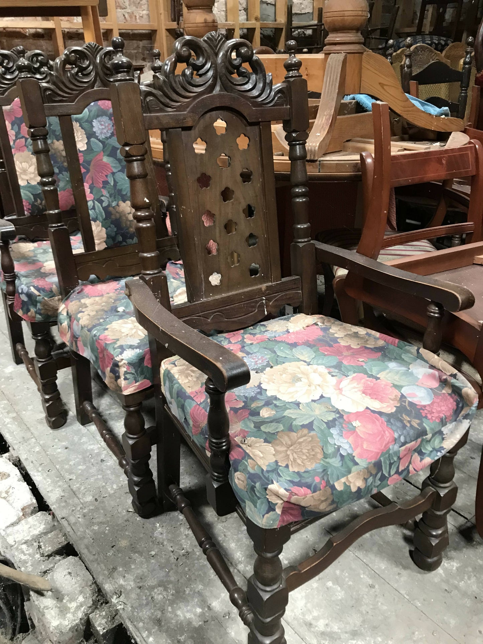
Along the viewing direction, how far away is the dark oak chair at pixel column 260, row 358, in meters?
1.542 meters
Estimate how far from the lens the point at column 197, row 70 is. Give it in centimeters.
150.3 centimeters
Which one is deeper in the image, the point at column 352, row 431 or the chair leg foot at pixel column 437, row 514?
the chair leg foot at pixel column 437, row 514
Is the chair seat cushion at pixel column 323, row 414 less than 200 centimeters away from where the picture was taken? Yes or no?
yes
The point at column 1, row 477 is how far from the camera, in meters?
1.934 meters
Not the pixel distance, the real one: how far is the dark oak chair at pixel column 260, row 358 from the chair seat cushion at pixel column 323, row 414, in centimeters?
23.9 centimeters
